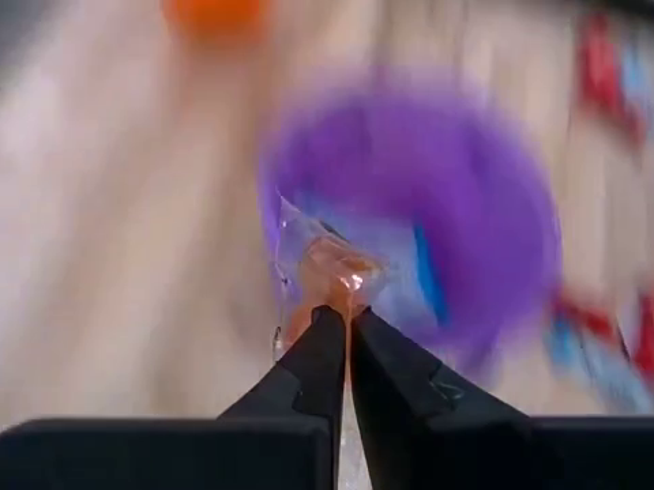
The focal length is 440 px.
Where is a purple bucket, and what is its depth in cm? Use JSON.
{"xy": [401, 154], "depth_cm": 33.5}
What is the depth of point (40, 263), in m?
0.33
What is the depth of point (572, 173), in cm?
43.4
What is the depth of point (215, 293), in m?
0.34
